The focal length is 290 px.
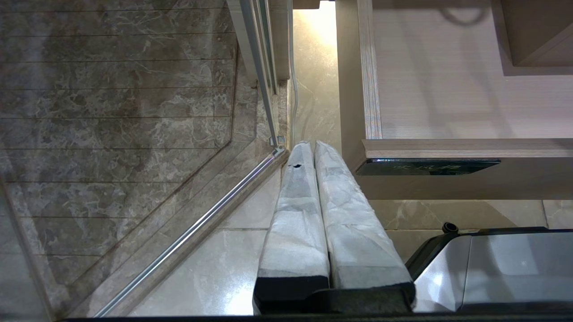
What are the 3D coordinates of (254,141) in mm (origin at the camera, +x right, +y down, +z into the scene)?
(-69, -53, 653)

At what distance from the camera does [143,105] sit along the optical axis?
0.69 metres

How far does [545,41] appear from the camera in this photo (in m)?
0.38

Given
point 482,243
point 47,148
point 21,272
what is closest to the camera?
point 482,243

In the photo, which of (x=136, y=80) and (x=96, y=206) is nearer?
(x=96, y=206)

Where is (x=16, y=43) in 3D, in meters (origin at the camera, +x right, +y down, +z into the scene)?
(-0.684, -0.312, 0.753)

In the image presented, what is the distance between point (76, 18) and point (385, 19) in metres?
0.79

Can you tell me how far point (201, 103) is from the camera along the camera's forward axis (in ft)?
2.27

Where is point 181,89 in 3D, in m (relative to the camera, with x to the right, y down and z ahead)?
(-0.249, -0.184, 0.703)

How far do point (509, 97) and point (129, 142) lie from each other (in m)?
0.73

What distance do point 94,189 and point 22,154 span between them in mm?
199

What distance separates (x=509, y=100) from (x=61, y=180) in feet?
2.84

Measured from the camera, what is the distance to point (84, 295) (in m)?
0.59

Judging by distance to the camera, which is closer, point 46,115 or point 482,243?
point 482,243

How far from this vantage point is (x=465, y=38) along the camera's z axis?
17.74 inches

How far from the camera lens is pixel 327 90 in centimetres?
71.7

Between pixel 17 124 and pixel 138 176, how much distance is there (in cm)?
33.1

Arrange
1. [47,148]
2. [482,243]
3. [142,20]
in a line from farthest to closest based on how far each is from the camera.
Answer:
[142,20], [47,148], [482,243]

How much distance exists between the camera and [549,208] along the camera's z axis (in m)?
0.64

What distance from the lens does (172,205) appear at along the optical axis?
2.058ft

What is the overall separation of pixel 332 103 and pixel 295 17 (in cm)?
25.8

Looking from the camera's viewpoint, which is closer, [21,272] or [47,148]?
[21,272]

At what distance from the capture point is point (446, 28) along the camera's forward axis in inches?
17.93
